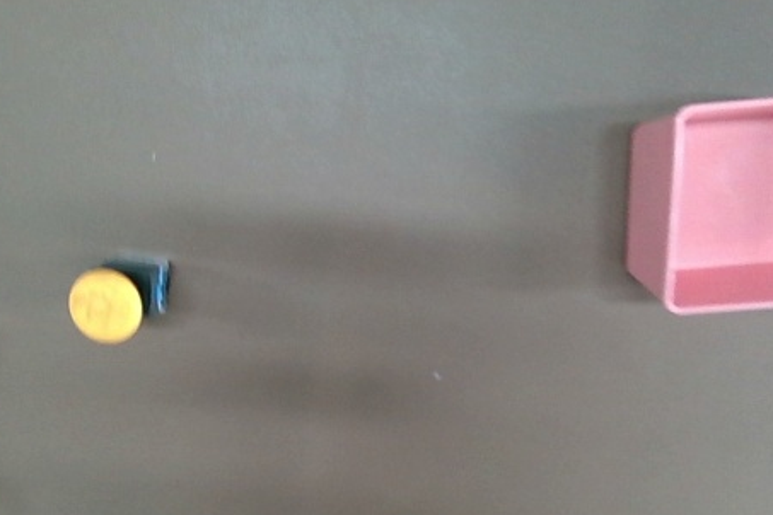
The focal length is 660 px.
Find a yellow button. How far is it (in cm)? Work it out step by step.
Pixel: (103, 300)
Edges: (79, 278), (133, 333)
Size in pixels = sqrt((133 - 79)**2 + (333 - 278)**2) = 77 px
Actual size ~ 4.0 cm
Distance from the camera = focal length * actual size / size in pixels = 660 * 4.0 / 77 = 34.3 cm
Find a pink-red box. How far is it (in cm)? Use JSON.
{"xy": [751, 193], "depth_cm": 41.0}
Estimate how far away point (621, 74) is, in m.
0.391
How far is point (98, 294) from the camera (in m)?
0.353
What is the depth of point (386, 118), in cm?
39.9
